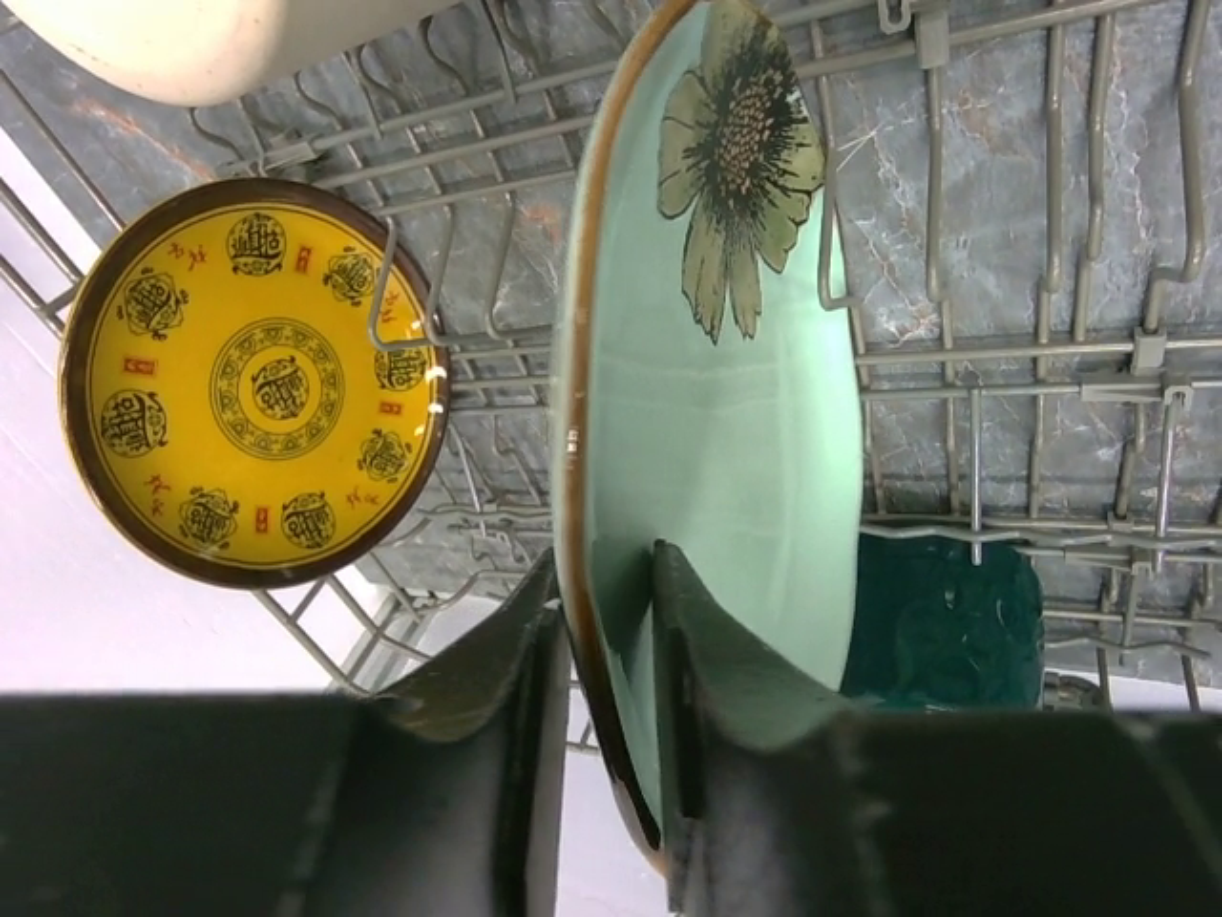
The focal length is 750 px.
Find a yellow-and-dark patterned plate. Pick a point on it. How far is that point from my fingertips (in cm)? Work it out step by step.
Where the fingertips would meet: pixel (613, 554), depth ≈ 14.9 cm
Yellow-and-dark patterned plate: pixel (249, 440), depth ≈ 28.2 cm
Ahead = object depth - fingertip depth = 28.2 - 14.9 = 13.3 cm
Right of the fingertips ≈ -13.9 cm
Down from the fingertips ≈ -2.6 cm
Total distance = √(ahead² + right² + down²) = √(13.3² + (-13.9)² + (-2.6)²) = 19.4 cm
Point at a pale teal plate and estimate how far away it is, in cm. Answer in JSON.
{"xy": [707, 405], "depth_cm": 16.5}
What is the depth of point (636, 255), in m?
0.131
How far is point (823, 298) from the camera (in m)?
0.215
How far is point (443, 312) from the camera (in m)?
0.329
